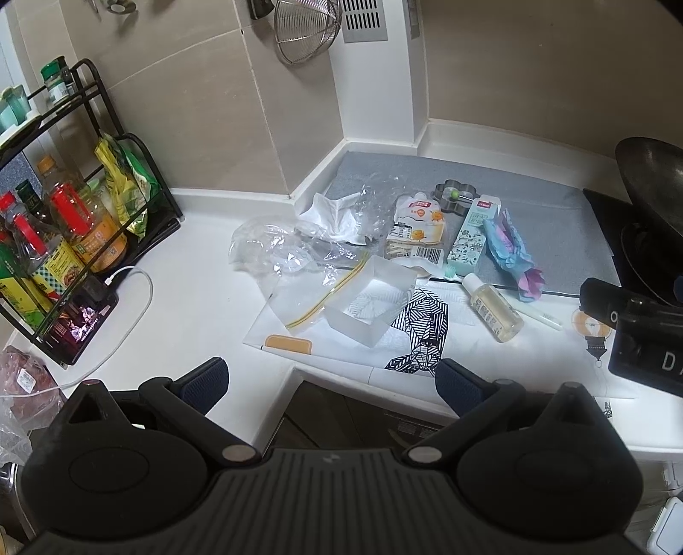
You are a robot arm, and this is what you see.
Operator: From where this photo was taken, how far away is the frosted plastic box? Use meters. Roughly is fine.
Robot: 0.39 m
Operator: Where in the image can you see a food pouch?
Robot: (416, 231)
Operator: So how far is pixel (305, 352) from pixel (539, 303)? Use meters. Roughly is fine.
Robot: 0.30 m
Operator: Give the pixel coordinates of a small bottle.
Robot: (495, 312)
Operator: toothpaste box visible? Reply YES or NO.
Robot: YES
